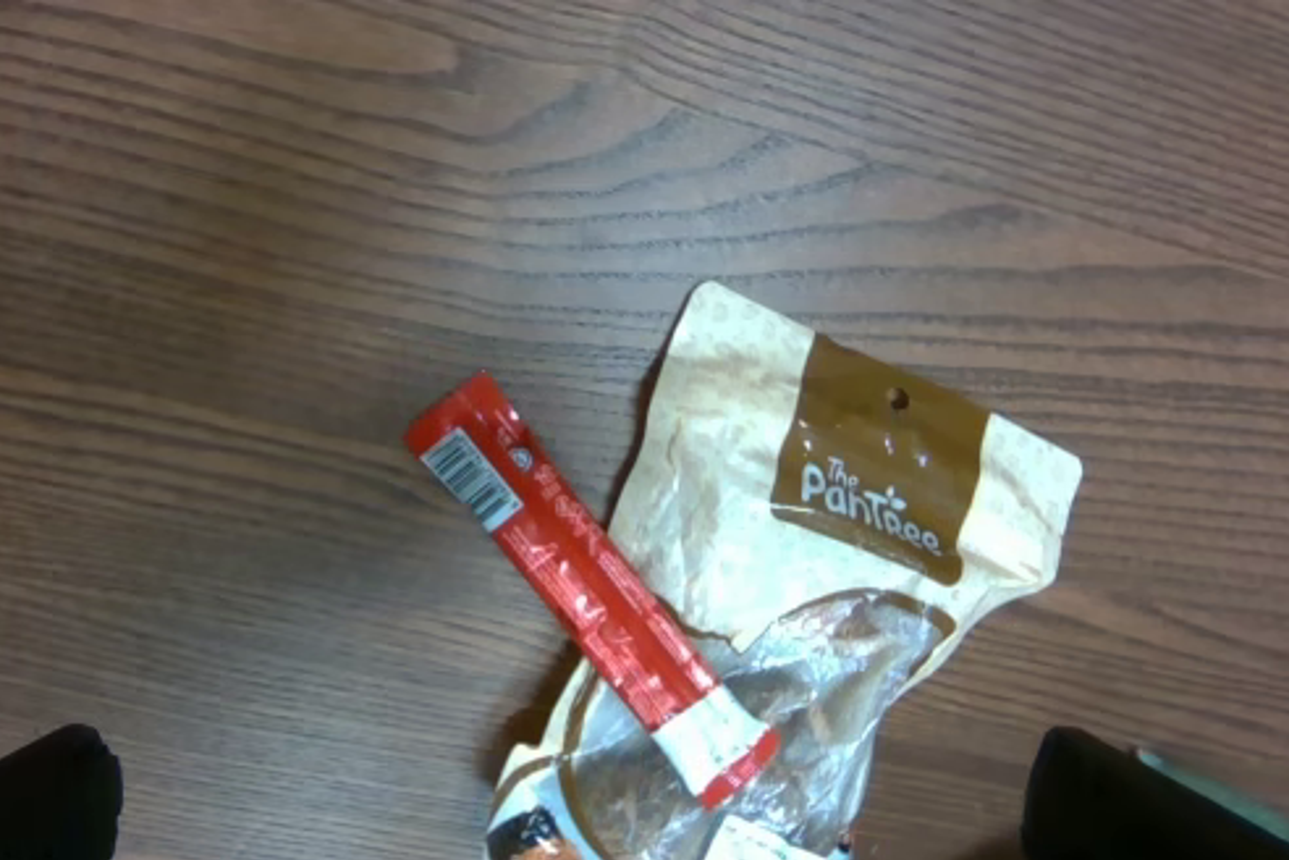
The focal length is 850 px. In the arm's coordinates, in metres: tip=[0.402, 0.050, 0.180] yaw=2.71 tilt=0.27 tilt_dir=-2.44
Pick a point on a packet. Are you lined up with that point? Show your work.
Packet: at (844, 509)
Spot straight below the gripper: (492, 465)
Gap right in the image ≈ 0.107 m
Gap up in the image ≈ -0.012 m
Image right, in the arm's axes = (cos(yaw), sin(yaw)) = (cos(2.71), sin(2.71)) = (-0.908, 0.418)
Image up, in the arm's axes = (-sin(yaw), cos(yaw)) = (-0.418, -0.908)
Move = gap right × image right + gap up × image up = 0.107 × (-0.908, 0.418) + (-0.012) × (-0.418, -0.908) = (-0.092, 0.056) m
Target = tip + move = (0.402, 0.050) + (-0.092, 0.056) = (0.310, 0.106) m
Length of the move = √((-0.092)² + 0.056²) = 0.108 m
Lined up (within 0.02 m)? 0.108 ≥ 0.02, so no
